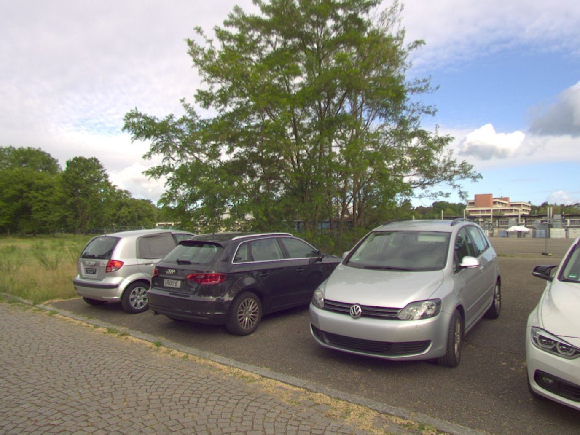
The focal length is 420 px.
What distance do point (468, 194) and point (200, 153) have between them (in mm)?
10210

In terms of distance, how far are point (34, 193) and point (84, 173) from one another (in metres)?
9.95

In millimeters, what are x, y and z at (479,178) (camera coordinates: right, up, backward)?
(6728, 1324, -14963)

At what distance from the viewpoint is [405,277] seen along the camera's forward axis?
4.86m

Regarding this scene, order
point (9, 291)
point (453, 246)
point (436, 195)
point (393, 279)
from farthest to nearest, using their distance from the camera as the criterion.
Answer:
point (436, 195) → point (9, 291) → point (453, 246) → point (393, 279)

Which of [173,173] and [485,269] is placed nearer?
[485,269]

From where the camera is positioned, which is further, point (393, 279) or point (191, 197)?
point (191, 197)

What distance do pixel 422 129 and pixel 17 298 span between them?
48.6 feet

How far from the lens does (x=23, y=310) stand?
28.8ft

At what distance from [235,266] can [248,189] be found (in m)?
6.39

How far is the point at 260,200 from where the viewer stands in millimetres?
12874

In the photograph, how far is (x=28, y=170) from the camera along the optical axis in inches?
3102

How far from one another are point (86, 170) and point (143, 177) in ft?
176

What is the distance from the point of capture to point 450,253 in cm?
608

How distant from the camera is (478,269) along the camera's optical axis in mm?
5069

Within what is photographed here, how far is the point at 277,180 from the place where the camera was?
45.4 feet

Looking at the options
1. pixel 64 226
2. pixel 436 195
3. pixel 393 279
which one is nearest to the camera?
pixel 393 279

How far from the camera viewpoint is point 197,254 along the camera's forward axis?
7.04 meters

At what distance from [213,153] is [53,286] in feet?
19.2

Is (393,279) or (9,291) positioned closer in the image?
(393,279)

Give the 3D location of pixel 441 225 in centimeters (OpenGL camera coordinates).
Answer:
(213, -11, -591)

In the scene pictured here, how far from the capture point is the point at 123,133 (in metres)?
11.7

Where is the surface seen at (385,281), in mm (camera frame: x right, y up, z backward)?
(1106, -722, -4877)
